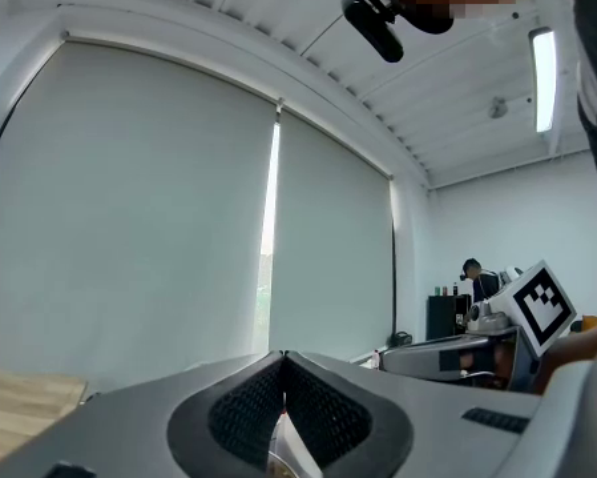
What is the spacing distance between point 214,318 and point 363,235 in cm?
147.4

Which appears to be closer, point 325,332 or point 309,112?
point 325,332

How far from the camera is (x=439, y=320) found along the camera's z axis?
80.14 inches

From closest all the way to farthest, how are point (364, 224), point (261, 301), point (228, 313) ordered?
point (228, 313)
point (261, 301)
point (364, 224)

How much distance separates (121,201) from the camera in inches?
29.50

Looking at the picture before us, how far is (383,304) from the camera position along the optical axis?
6.359 feet

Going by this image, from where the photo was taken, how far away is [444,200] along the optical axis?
2.743 meters

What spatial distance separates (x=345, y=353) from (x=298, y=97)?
2.117 meters

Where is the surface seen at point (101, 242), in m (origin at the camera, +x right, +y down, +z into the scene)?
(-0.882, 0.004, 0.667)

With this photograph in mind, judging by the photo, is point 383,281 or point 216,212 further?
point 383,281

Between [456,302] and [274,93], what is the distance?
283.3 cm

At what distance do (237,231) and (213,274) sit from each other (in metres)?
0.288

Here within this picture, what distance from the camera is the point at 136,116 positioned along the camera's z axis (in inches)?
32.41

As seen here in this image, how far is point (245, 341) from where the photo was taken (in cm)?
104.3

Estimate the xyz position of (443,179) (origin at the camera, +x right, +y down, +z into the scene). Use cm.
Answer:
(218.4, -91.7, 267.1)

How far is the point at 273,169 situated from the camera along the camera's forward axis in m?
1.349

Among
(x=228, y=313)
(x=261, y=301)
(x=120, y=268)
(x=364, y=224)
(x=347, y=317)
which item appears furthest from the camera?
(x=364, y=224)

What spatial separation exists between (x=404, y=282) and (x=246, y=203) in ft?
6.306

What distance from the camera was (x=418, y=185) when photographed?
8.667ft

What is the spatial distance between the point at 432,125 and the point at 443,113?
199mm

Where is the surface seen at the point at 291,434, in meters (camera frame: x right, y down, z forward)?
(-0.009, 0.745, 0.571)

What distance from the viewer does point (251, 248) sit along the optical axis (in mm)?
1169
